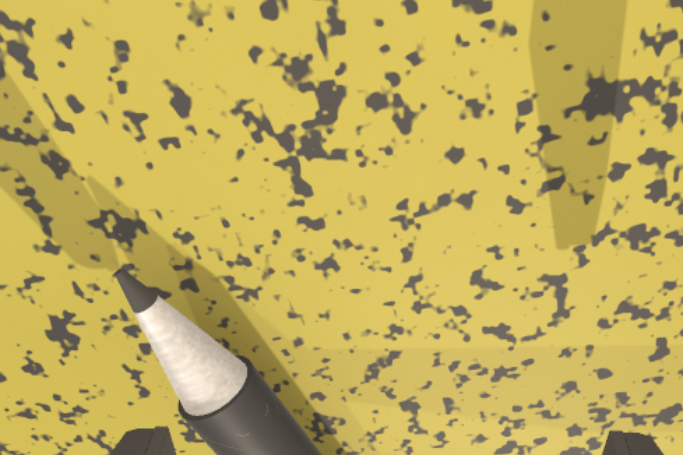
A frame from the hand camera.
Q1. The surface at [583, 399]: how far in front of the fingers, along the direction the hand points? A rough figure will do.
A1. Along where the gripper points, the separation between its tips and the surface at [583, 399] is 0.02 m.

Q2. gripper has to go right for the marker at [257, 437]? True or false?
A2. false

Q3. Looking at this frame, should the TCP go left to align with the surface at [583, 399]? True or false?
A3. false

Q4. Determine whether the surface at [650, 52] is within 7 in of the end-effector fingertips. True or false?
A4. true

